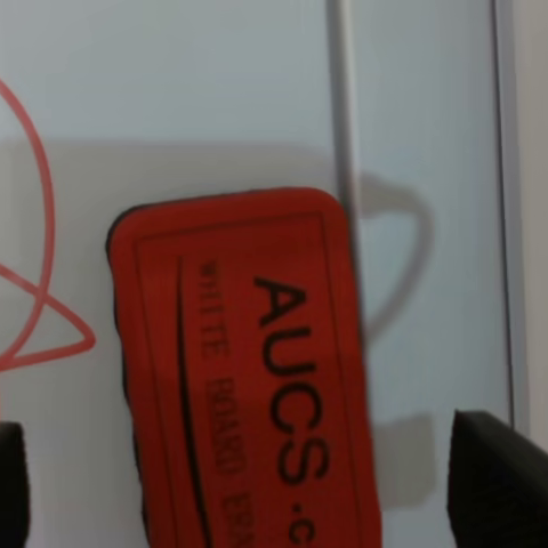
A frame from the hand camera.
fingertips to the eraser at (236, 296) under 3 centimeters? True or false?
False
